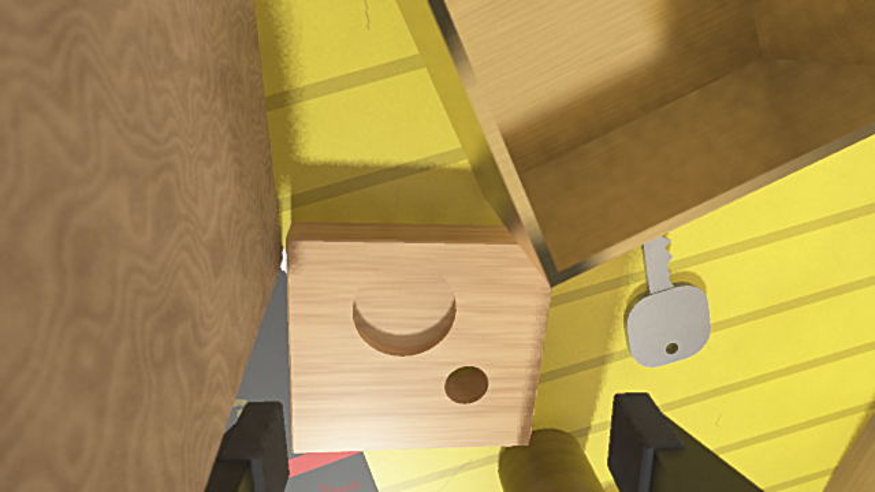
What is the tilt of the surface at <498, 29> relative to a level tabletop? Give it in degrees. 0°
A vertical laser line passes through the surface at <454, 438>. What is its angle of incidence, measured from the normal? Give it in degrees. 0°
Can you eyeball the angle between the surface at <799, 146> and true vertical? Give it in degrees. 0°
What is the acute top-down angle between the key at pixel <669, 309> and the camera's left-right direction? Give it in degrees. 75°
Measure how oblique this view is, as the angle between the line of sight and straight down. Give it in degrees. 22°
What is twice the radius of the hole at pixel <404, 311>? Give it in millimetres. 27 millimeters
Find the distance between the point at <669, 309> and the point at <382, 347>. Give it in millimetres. 85 millimeters
